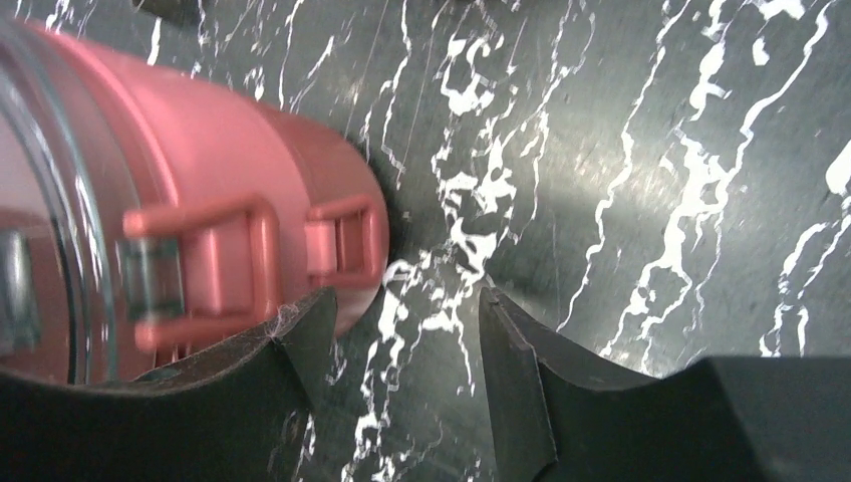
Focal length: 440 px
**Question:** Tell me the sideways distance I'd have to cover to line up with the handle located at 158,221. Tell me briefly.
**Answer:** Probably 5.6 cm to the left.

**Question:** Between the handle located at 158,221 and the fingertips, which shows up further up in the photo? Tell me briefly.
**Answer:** In the photo, the handle located at 158,221 appears further up.

